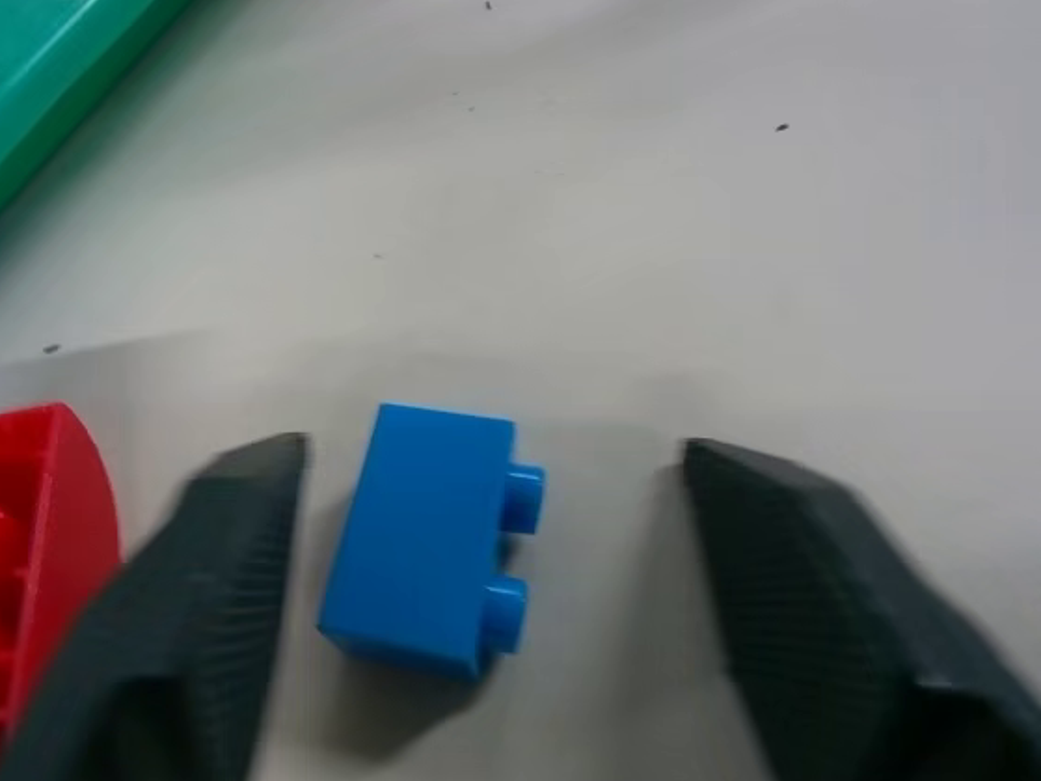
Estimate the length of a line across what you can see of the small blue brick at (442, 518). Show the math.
Real size ~ 3.5 cm
Endpoints: (412, 663), (465, 413)
Apparent size = sqrt((465 - 412)**2 + (663 - 413)**2) = 256 px
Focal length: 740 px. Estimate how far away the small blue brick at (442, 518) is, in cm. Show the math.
Depth = focal length * real size / apparent size = 740 * 3.5 / 256 = 10.1 cm
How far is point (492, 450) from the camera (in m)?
0.10
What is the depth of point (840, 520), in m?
0.07
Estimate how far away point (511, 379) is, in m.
0.12
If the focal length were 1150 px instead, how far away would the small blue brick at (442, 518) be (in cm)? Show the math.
Depth = focal length * real size / apparent size = 1150 * 3.5 / 256 = 15.7 cm
